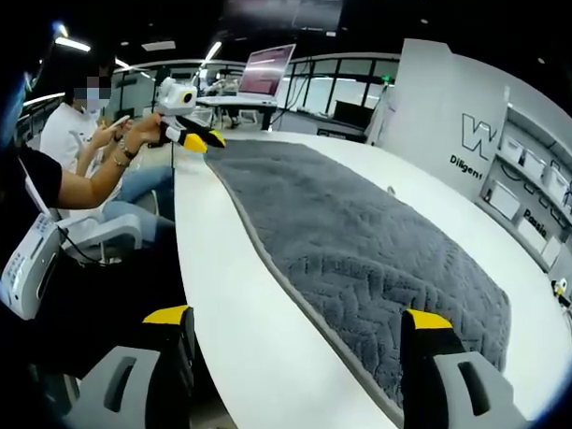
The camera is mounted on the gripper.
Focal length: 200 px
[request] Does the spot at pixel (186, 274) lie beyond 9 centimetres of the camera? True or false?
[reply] True
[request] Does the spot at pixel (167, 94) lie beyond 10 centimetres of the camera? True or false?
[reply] True
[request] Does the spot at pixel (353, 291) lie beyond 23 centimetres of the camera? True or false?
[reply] False
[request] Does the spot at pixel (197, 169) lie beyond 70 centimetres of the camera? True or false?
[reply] False
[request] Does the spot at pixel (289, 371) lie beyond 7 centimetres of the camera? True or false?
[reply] True
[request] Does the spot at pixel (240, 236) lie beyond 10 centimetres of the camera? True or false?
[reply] True
